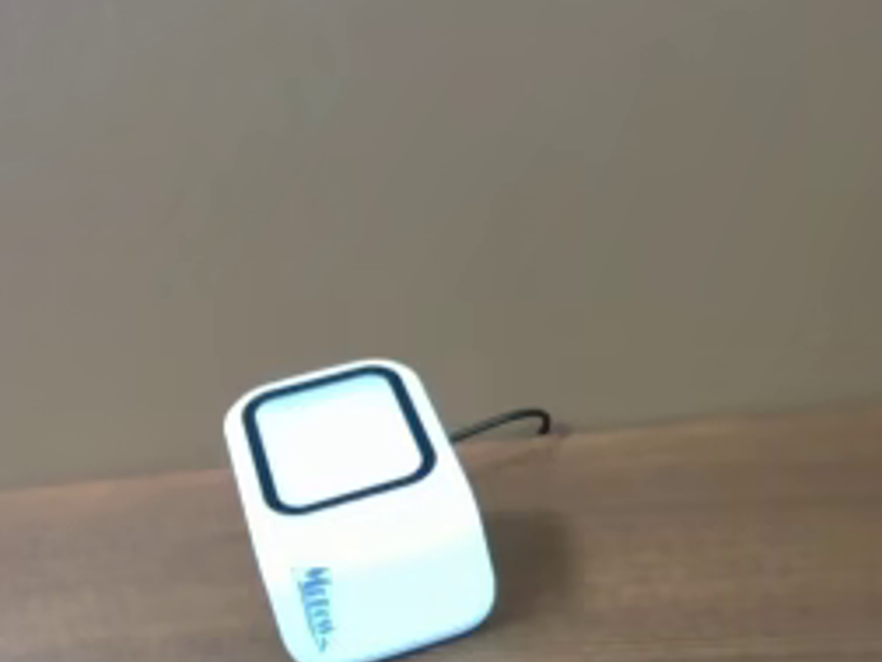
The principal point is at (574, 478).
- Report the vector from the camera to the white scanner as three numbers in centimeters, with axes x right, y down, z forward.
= [-8.4, 1.4, 45.1]
